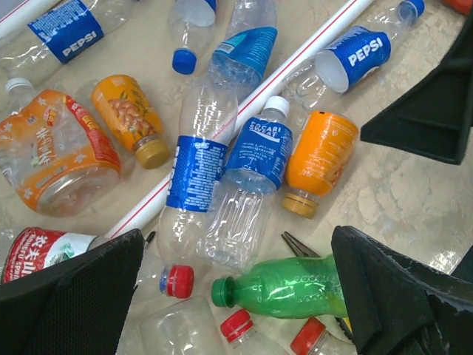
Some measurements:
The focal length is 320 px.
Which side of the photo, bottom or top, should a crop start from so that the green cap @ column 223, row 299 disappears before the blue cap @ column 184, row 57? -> bottom
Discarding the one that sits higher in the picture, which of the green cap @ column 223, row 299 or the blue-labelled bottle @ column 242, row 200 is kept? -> the green cap
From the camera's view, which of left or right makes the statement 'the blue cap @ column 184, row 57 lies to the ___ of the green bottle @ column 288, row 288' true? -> left
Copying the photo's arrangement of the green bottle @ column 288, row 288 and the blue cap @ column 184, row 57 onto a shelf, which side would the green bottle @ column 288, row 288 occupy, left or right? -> right
